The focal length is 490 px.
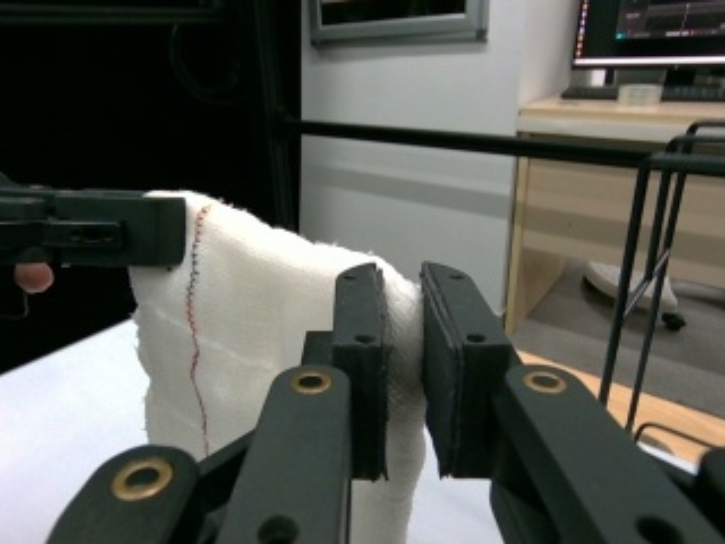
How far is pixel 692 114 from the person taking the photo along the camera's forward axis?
1158mm

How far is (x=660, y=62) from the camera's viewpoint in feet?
4.88

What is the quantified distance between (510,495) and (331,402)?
0.106 feet

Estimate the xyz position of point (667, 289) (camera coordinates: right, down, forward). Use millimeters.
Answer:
(1038, 58, 1681)

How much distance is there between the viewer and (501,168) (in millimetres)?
1470

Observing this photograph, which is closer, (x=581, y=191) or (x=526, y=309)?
(x=581, y=191)

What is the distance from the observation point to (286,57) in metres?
1.56

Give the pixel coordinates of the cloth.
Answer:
(252, 327)

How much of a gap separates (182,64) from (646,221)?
1.37 meters

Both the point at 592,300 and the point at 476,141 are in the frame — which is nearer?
the point at 476,141

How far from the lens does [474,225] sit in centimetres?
159.1

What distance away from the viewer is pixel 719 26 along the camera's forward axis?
137.2 centimetres

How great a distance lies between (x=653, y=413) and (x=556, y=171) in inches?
42.57

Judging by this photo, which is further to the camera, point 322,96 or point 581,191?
point 322,96

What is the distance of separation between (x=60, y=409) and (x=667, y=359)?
1601mm

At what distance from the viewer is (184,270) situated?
16.1cm

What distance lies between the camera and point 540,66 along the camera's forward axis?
1430 millimetres

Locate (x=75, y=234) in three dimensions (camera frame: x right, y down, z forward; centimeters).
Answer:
(-9.1, -1.2, 15.3)
